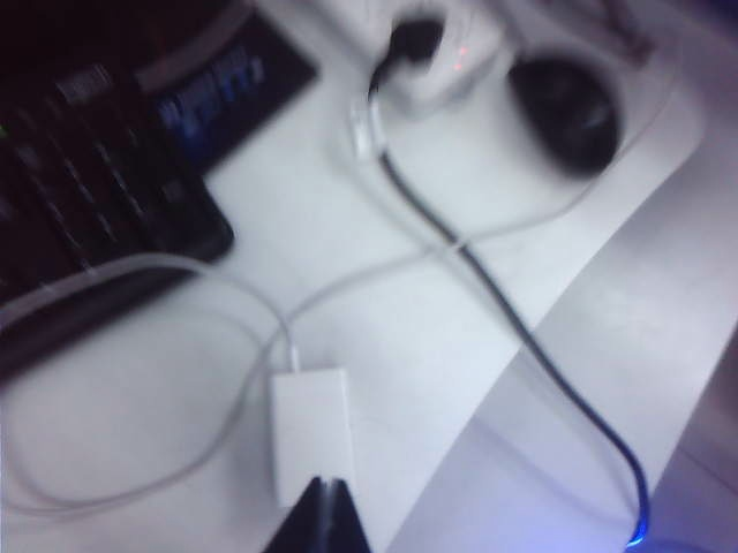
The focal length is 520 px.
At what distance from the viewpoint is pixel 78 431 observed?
293 millimetres

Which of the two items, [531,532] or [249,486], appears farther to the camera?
[531,532]

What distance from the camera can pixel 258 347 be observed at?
1.049 feet

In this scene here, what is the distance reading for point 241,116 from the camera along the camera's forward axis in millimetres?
363

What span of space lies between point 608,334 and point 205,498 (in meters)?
0.295

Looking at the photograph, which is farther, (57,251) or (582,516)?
(582,516)

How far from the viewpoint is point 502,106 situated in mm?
403

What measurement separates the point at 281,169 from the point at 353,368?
0.147 m

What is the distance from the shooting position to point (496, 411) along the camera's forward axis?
1.184 ft

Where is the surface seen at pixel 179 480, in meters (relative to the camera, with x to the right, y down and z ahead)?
(-0.110, 0.112, 0.290)

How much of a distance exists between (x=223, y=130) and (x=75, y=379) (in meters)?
0.181

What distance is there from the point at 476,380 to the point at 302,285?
126 millimetres

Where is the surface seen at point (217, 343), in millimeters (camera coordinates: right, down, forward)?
(-98, 40, 318)

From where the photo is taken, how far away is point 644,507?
352mm

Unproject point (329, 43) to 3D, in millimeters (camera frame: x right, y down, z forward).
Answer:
(-38, -180, 402)

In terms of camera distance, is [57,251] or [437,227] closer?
[57,251]

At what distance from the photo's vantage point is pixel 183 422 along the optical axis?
301 mm

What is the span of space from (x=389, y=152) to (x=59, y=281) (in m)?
0.224

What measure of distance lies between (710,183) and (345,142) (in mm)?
319

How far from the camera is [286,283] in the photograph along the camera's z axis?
13.20 inches

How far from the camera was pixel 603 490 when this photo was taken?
353 millimetres
